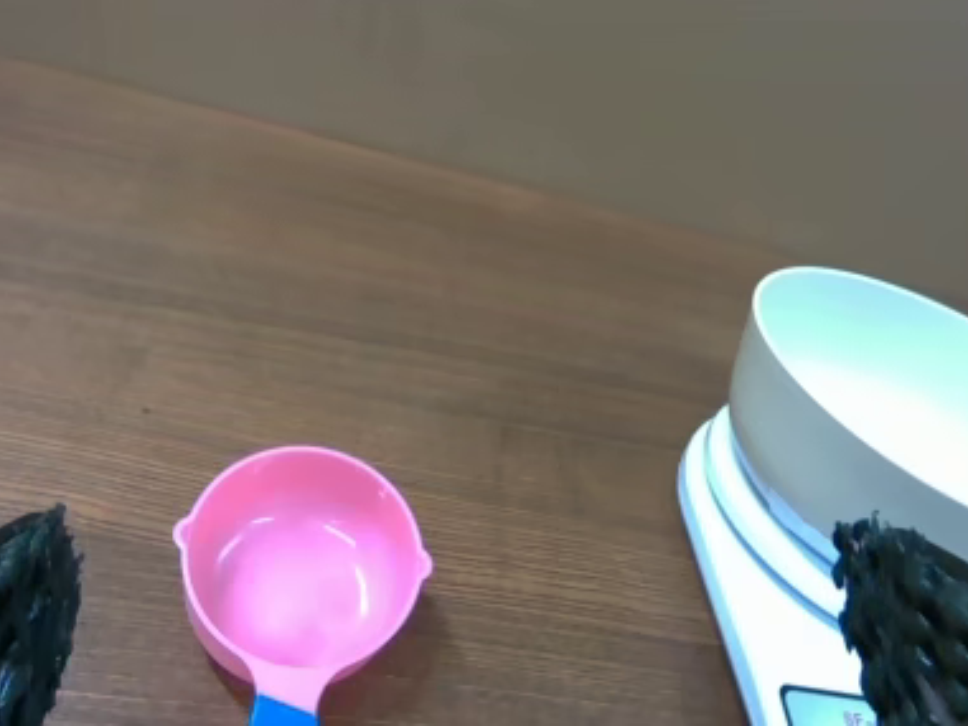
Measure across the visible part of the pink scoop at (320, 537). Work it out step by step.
Physical span: about 7.4 cm
Opposite edges: (214, 655), (380, 473)
Span in the image = sqrt((380 - 214)^2 + (655 - 473)^2) = 246 px
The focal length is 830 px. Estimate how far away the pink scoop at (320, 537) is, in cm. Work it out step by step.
Distance from the camera = focal length * physical span / span in the image = 830 * 7.4 / 246 = 25.0 cm
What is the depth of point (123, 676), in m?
0.240
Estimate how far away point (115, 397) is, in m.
0.332
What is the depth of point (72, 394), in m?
0.325
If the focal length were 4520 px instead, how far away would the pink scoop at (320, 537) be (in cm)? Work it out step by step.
Distance from the camera = focal length * physical span / span in the image = 4520 * 7.4 / 246 = 136.0 cm
